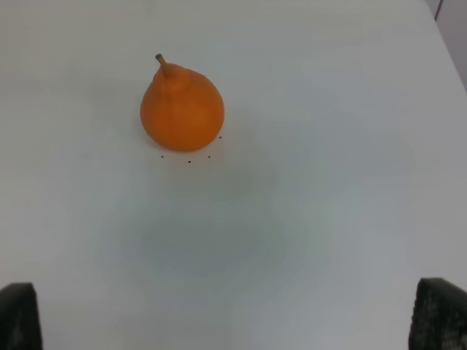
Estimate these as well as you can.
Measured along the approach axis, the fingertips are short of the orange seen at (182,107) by 0.348 metres.
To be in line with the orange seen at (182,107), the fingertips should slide 0.024 metres to the left.
